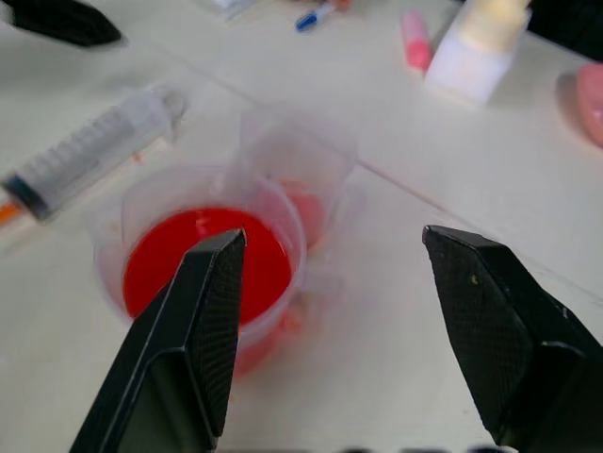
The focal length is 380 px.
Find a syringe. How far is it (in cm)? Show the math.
Location: (72, 165)
Opposite edges: (74, 134), (102, 177)
Apparent size = √((102 − 74)² + (177 − 134)²) = 51 px
Actual size ≈ 3.7 cm
Depth = focal length × actual size ÷ apparent size = 380 × 3.7 ÷ 51 = 27.6 cm
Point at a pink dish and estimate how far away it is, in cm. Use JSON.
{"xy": [587, 99], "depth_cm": 44.2}
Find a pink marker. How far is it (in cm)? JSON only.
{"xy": [417, 47], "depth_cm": 47.6}
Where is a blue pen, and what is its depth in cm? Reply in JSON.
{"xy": [302, 27], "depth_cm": 46.6}
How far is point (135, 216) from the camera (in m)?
0.18
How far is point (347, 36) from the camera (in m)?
0.48
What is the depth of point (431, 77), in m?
0.44
